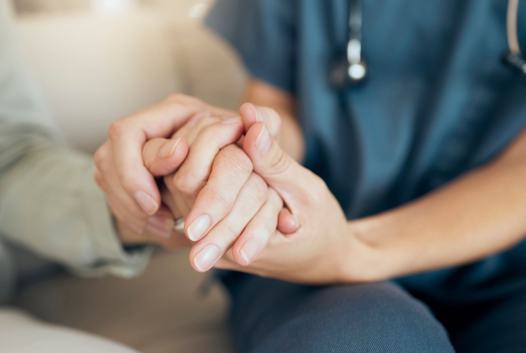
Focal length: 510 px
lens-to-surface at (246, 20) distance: 0.45 metres
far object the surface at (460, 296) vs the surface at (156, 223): the surface at (460, 296)
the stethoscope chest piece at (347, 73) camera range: 0.38 metres
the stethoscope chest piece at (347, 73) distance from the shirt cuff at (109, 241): 0.21 metres
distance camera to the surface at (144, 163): 0.28 metres
